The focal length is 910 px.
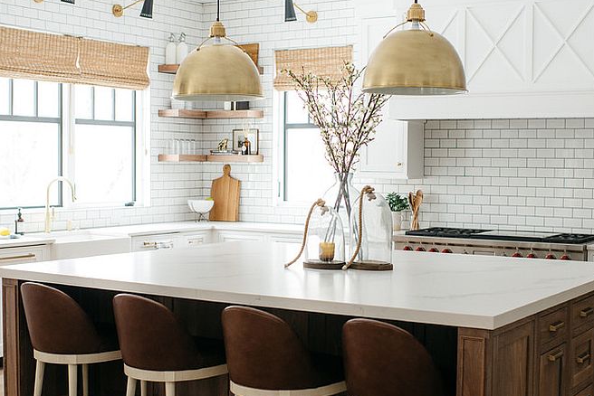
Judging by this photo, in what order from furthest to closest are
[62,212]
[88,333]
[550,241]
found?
[62,212] > [550,241] > [88,333]

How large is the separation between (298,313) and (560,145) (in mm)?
3481

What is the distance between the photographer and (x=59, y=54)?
738 centimetres

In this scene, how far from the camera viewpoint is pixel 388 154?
741 centimetres

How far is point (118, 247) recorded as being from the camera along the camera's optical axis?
23.3 feet

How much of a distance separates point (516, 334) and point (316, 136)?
500 centimetres

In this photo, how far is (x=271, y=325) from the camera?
3.60 metres

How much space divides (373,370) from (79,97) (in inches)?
201

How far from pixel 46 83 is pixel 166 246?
1641mm

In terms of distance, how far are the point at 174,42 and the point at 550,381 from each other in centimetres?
553

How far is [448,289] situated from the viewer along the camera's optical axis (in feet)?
12.6

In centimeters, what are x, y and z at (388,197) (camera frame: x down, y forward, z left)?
(0, 753, -76)

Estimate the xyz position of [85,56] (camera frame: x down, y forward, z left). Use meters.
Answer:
(-1.17, 7.61, 1.75)

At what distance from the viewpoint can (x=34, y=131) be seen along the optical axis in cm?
737

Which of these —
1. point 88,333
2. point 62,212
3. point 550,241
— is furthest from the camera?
point 62,212

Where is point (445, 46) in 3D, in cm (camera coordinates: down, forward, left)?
(-61, 368, -60)

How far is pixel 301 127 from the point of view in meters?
8.41

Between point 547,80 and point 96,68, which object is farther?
point 96,68

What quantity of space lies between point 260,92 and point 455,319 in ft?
5.26

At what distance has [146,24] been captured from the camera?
8.25 metres

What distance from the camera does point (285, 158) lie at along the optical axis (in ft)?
28.0

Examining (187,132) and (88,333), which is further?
(187,132)

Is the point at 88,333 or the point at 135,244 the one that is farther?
the point at 135,244
